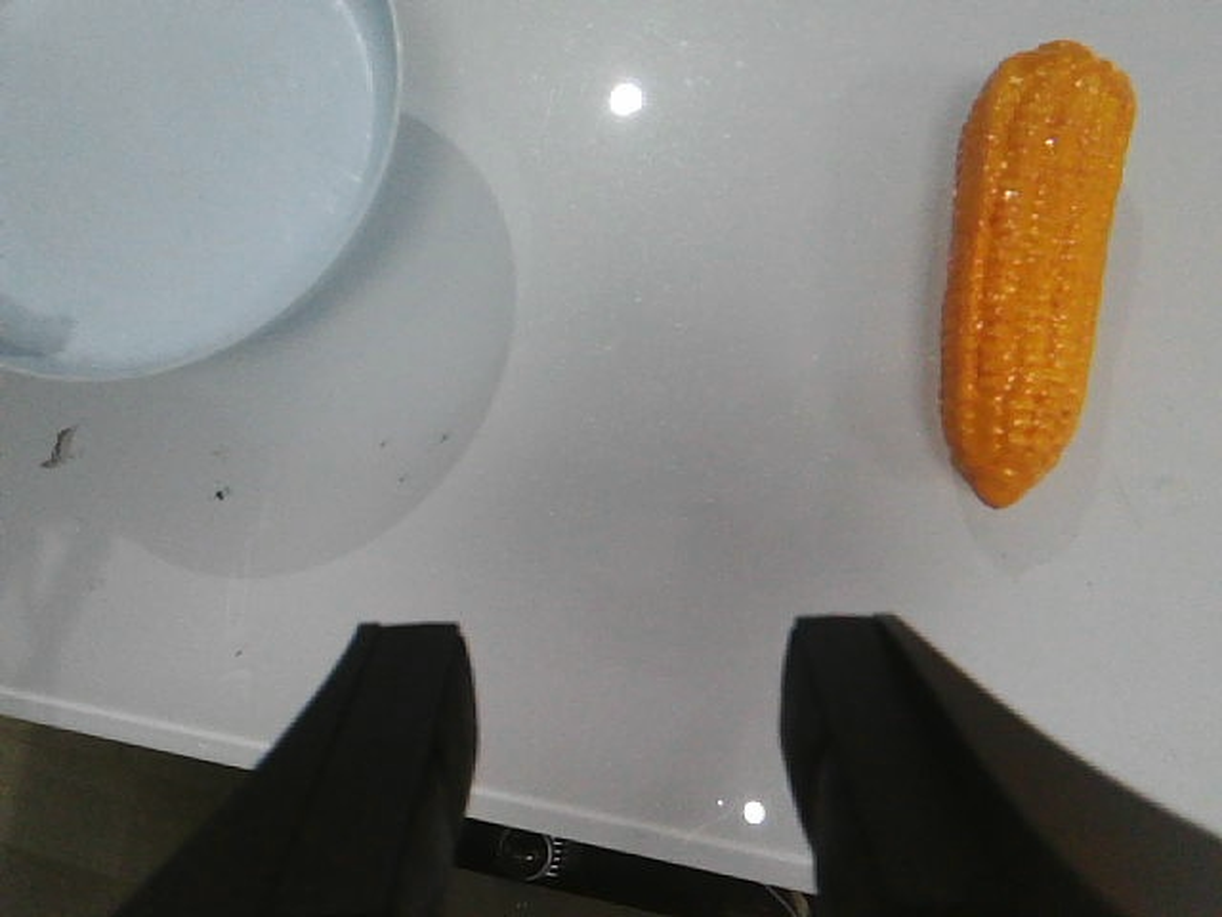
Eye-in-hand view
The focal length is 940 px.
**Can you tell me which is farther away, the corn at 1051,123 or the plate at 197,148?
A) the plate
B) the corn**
A) the plate

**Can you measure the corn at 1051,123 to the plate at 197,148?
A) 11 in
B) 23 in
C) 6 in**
A) 11 in

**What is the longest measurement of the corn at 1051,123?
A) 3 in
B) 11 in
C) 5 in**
C) 5 in

